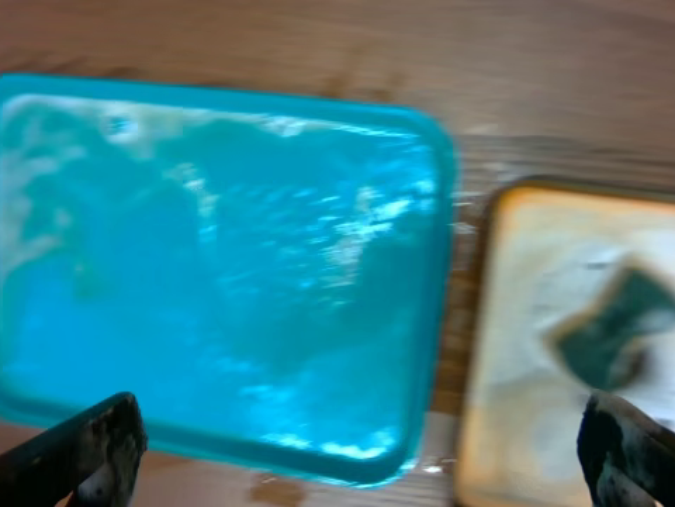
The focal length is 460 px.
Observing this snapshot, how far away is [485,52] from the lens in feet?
1.089

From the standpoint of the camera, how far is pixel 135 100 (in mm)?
380

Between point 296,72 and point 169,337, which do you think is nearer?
point 296,72

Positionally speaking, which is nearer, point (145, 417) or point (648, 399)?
point (648, 399)

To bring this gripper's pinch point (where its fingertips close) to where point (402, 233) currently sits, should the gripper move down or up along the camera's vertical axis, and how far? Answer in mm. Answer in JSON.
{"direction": "up", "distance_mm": 50}

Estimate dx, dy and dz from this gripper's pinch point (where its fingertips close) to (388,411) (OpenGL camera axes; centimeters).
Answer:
(3.8, -9.5, -27.7)

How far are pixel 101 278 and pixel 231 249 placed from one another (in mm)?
123

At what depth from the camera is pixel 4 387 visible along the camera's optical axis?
1.428 feet

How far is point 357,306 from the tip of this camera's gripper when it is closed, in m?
0.272

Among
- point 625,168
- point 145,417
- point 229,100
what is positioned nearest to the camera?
point 625,168

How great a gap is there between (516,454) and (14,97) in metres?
0.510

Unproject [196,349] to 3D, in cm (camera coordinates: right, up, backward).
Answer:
(-12.1, -8.3, -39.7)

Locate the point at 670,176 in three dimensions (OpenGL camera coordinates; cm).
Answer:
(24.1, 5.5, -31.6)

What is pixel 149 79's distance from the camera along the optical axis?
0.382m

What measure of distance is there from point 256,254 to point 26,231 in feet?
0.705

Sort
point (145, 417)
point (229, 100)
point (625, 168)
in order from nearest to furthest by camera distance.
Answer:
point (625, 168) < point (229, 100) < point (145, 417)

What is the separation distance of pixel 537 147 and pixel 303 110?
0.180 metres

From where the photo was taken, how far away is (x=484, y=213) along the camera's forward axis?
1.125 feet

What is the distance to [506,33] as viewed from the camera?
1.075ft

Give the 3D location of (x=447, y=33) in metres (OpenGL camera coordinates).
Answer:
(0.083, 0.165, -0.336)

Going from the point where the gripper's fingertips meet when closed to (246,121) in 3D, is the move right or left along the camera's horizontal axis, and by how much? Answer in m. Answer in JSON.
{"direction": "left", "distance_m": 0.076}

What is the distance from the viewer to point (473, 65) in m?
0.334

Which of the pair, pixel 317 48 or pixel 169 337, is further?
pixel 169 337

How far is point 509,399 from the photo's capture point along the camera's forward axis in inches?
13.56

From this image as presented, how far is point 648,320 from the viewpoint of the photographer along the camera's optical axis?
0.316m

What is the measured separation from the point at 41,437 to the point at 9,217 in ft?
1.389

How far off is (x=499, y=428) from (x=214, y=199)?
11.48 inches
